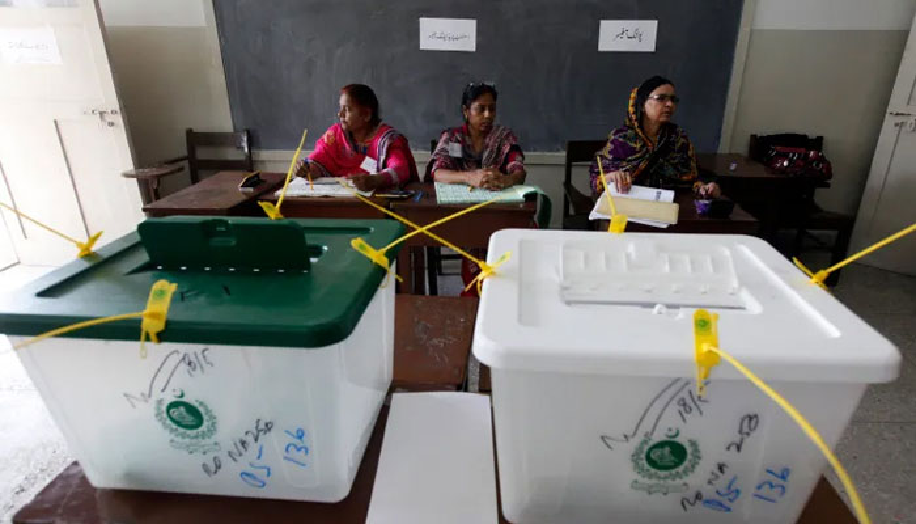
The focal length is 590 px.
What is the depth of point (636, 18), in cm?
278.7
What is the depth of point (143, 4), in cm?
293.2
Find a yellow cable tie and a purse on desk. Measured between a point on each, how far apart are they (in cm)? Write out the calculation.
Yellow cable tie: pixel (145, 316), depth ≈ 68.6 cm
Purse on desk: pixel (798, 163), depth ≈ 269.6 cm
Gap in the image plane ≈ 199.6 cm
Depth gap = 269.6 − 68.6 = 201.0 cm
Distance = √(gap in the image plane² + depth gap²) = √(199.6² + 201.0²) = 283.3 cm
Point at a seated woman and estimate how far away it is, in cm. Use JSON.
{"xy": [479, 156], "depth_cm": 236.0}
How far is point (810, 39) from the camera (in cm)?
282.8
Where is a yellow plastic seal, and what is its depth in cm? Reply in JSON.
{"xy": [436, 237], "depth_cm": 82.3}
